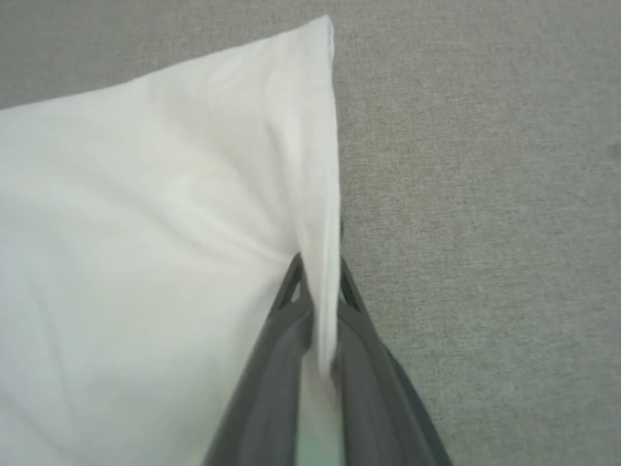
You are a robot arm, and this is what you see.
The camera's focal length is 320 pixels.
Input: If you measured straight from pixel (411, 59) to pixel (516, 87) with a ruler, what would you get (cm)? Just the number.
Output: 5.6
Input: From where this photo was taken, how far away is pixel (538, 246) (cm)? Just the number.
Output: 13.9
Input: What distance is pixel (65, 116) from the camera at (cm)? Just the number.
Output: 16.1
